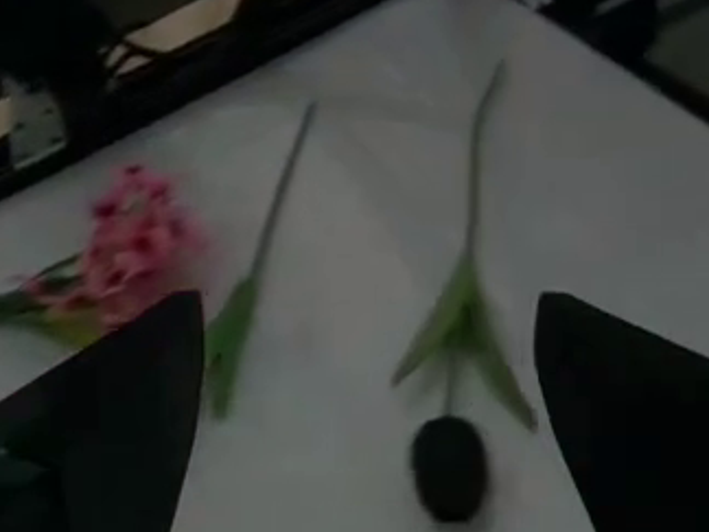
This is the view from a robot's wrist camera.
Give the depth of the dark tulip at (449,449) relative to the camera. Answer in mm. 324 millimeters, roughly.
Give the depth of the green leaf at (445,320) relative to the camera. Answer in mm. 391 millimeters, roughly.
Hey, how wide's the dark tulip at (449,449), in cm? I'd estimate 3.4 centimeters.
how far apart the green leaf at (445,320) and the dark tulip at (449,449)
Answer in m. About 0.084 meters.
